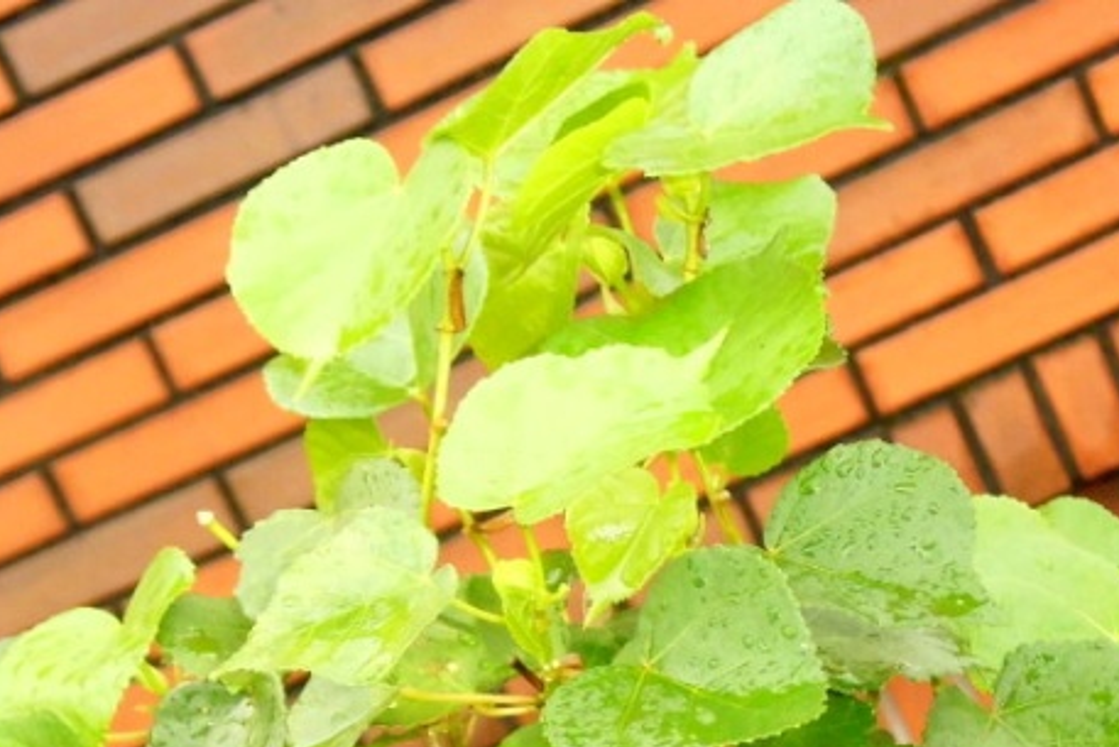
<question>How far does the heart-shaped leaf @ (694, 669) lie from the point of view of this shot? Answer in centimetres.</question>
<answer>89.8 centimetres.</answer>
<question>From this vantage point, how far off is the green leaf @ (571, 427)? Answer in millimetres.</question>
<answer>839 millimetres.</answer>
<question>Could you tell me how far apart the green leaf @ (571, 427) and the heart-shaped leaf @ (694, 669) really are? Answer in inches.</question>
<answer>3.9 inches.</answer>
